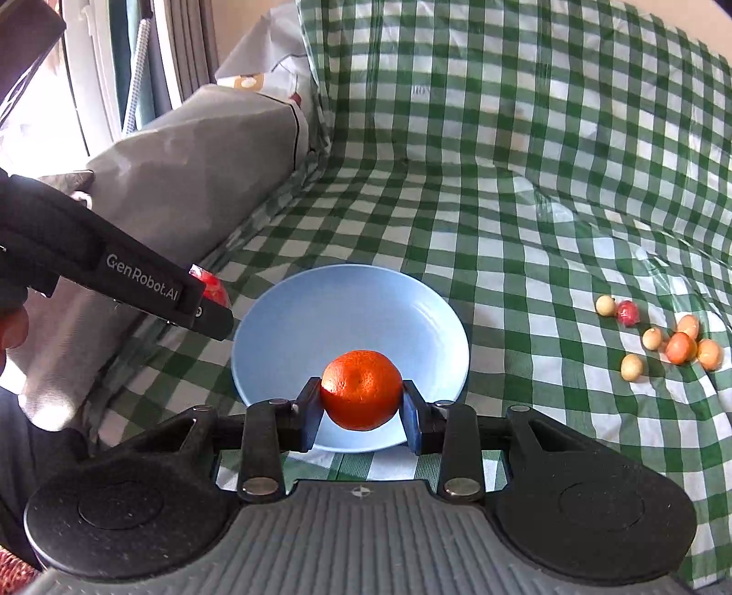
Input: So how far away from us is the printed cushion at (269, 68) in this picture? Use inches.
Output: Roughly 22.2 inches from the viewpoint.
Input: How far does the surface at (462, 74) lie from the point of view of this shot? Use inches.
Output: About 18.3 inches from the camera.
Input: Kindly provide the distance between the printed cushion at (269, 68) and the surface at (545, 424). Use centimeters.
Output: roughly 75.5 centimeters
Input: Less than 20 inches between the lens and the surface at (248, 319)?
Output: Yes.
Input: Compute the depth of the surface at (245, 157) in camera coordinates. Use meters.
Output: About 0.402 meters from the camera.
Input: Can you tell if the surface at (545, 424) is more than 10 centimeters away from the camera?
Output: No.
